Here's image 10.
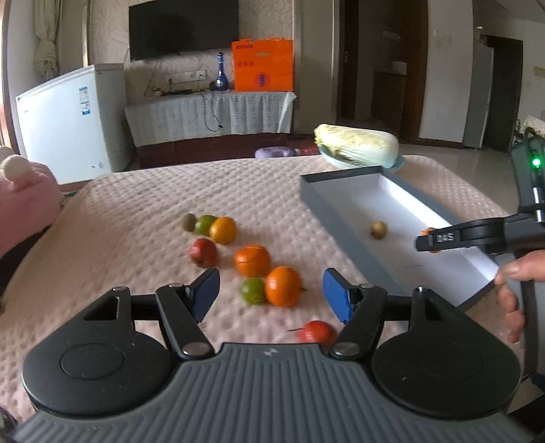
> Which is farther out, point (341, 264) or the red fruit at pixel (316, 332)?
Point (341, 264)
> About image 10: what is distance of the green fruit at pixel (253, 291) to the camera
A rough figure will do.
238 mm
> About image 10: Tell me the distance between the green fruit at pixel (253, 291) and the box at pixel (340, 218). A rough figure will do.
137 mm
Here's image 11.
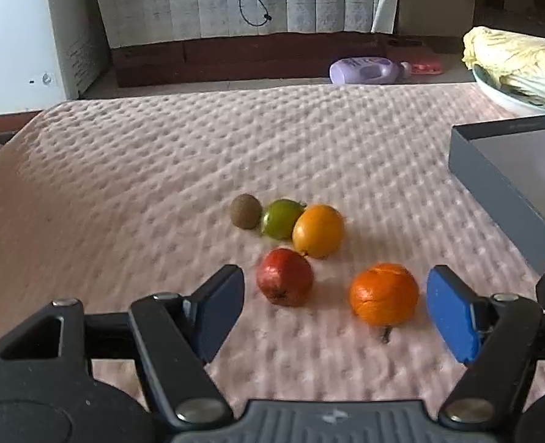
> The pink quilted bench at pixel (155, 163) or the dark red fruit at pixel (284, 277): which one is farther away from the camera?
The pink quilted bench
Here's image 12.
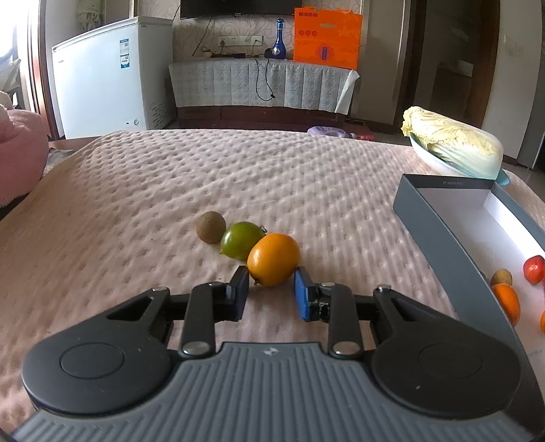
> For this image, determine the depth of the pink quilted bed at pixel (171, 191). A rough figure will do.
259 mm
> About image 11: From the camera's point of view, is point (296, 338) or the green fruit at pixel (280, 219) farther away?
The green fruit at pixel (280, 219)
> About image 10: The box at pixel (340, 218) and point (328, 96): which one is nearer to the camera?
The box at pixel (340, 218)
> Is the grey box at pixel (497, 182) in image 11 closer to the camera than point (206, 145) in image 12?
Yes
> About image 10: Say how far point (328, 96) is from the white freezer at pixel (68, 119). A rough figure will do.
2106 mm
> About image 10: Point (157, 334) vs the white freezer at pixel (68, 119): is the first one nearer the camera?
Yes
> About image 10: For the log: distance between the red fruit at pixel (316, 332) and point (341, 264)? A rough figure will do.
121 mm
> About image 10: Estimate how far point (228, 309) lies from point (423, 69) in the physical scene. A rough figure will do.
2832 mm
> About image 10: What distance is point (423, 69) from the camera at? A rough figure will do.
1961 mm
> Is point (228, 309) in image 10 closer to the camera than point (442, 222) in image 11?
Yes
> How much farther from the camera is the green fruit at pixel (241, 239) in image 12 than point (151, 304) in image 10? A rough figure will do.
90 mm
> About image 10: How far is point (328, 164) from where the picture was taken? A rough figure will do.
556 mm
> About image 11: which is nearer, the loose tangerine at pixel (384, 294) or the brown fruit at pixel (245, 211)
The loose tangerine
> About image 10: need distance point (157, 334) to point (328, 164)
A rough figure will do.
479 mm
